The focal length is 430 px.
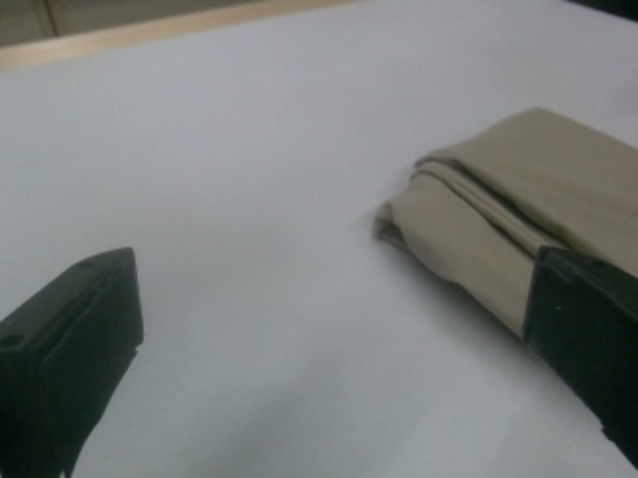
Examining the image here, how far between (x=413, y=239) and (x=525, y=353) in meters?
0.070

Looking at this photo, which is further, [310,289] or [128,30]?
[128,30]

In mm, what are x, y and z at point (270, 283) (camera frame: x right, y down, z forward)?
(-22, 20, 196)

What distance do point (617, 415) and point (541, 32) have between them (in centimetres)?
48.9

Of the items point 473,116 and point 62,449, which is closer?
point 62,449

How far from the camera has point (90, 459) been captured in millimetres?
137

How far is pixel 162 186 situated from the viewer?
0.234m

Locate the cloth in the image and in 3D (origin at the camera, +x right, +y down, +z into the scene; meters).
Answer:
[553, 200], at (0.131, -0.022, 0.252)

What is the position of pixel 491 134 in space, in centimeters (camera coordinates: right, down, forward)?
(11.4, -6.9, 29.5)

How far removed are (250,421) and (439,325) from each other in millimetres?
90

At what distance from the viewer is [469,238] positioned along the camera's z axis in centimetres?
22.4

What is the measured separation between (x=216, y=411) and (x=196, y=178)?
0.443 feet

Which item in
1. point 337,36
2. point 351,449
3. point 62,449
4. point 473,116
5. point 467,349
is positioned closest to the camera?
point 62,449

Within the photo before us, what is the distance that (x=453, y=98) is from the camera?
0.339m

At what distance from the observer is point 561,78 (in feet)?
1.267

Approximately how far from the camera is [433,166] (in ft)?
0.855

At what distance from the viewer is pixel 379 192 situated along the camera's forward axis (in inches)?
9.82

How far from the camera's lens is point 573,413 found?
17.1 cm
